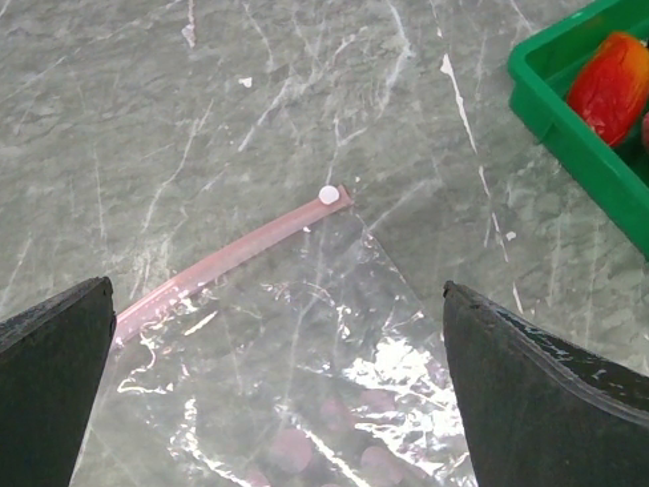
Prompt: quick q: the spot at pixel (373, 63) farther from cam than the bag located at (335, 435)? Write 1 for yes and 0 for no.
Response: 1

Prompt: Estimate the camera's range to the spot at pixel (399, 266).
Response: around 445 millimetres

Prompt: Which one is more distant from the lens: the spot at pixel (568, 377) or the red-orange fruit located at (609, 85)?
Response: the red-orange fruit located at (609, 85)

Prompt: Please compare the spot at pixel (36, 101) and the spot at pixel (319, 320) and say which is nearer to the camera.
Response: the spot at pixel (319, 320)

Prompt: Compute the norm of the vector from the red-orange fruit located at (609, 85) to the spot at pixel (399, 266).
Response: around 203 millimetres

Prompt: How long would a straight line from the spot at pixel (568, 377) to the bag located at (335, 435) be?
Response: around 338 millimetres

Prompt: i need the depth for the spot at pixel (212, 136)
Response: around 485 millimetres

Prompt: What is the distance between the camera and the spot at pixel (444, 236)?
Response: around 453 millimetres

